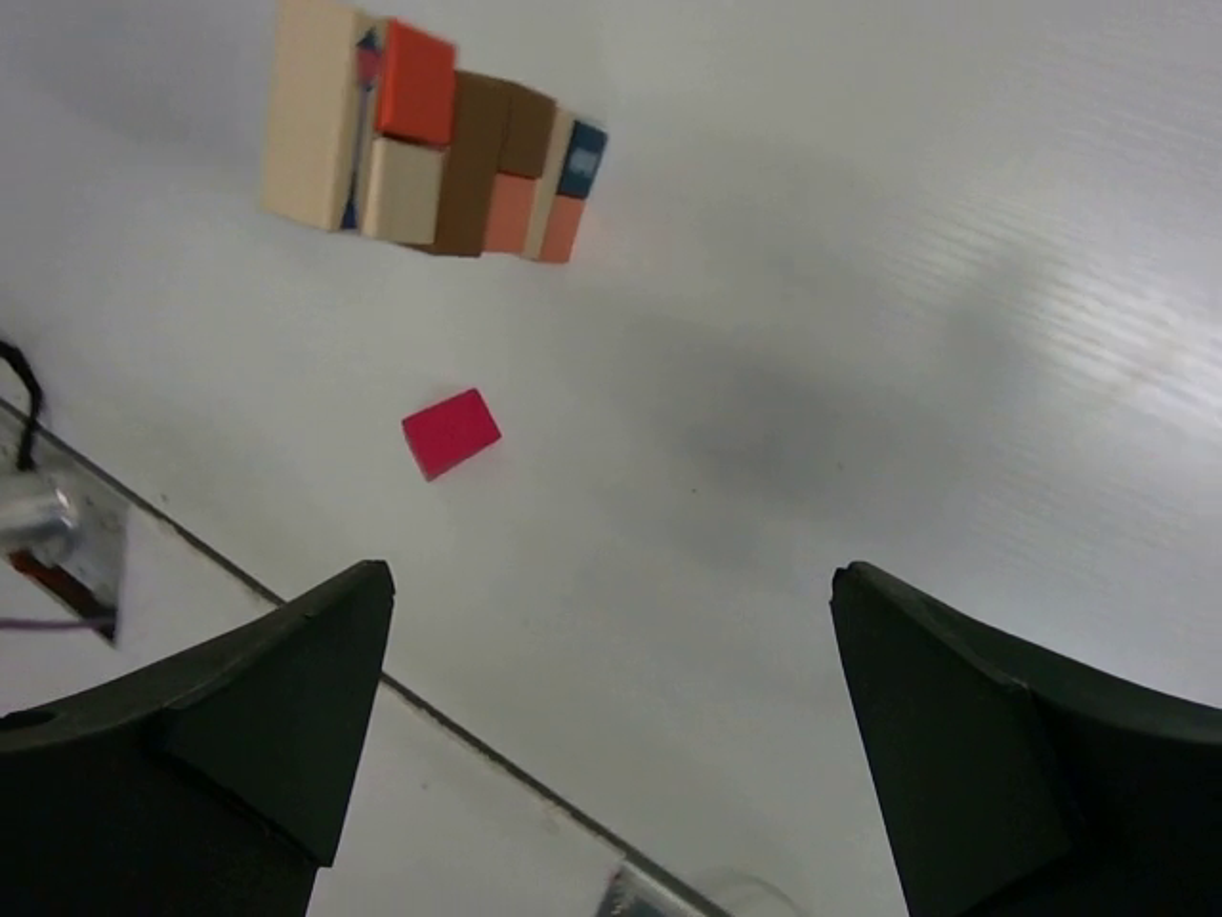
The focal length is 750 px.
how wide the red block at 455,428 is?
around 0.043 m
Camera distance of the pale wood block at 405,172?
around 0.231 m
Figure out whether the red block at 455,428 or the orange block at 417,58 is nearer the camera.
the orange block
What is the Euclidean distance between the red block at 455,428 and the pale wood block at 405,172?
around 0.164 m
